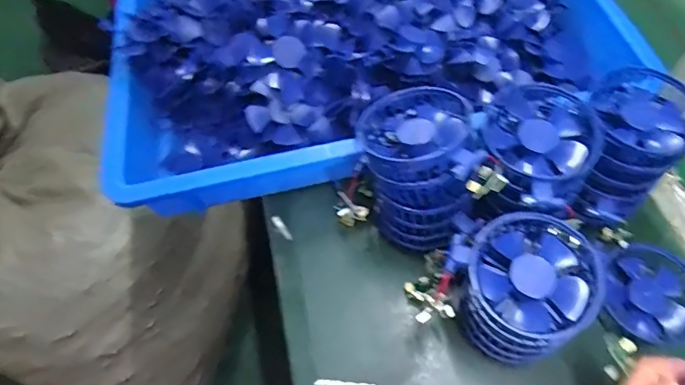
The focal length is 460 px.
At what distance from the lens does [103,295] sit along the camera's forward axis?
0.838 meters

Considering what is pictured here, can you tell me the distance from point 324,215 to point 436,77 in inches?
7.28

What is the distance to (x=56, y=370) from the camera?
842 millimetres

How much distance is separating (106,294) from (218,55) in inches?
21.49

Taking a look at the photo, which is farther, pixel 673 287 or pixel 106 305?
pixel 106 305

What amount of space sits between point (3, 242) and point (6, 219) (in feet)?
0.138

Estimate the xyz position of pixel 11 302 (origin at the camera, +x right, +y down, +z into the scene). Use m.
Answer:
(-0.521, 0.171, 0.815)

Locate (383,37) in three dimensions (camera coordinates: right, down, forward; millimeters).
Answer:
(43, -160, 465)

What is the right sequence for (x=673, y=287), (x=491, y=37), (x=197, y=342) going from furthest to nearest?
1. (x=197, y=342)
2. (x=491, y=37)
3. (x=673, y=287)

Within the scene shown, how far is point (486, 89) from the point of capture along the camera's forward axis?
49.4cm

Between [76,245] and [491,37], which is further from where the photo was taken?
[76,245]

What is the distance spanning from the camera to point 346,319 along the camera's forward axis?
44.9 centimetres

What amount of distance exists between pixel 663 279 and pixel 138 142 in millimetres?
532

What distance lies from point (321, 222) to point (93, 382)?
628 mm

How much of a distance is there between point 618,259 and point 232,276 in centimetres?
69.7

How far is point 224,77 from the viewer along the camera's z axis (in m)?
0.474

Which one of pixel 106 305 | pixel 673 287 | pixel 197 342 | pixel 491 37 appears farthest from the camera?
pixel 197 342

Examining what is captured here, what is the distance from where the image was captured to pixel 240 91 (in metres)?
0.479

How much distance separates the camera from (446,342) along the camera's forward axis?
42.5 centimetres

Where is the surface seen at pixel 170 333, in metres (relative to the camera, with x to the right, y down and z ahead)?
(-0.307, 0.253, 0.903)

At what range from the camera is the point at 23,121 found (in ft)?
3.460

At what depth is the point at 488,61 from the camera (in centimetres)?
46.9
